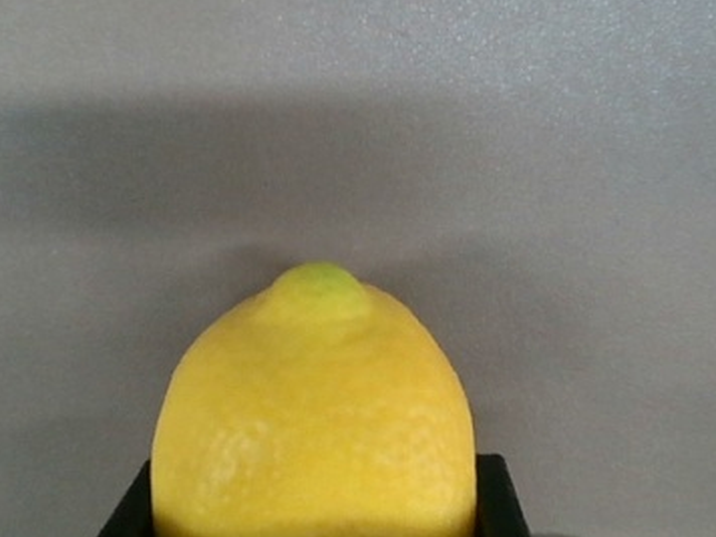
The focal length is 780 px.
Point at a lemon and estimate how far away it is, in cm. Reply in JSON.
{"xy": [314, 491], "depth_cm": 12.5}
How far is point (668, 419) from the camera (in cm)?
18.5
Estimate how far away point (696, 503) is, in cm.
18.8
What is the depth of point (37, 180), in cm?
17.6
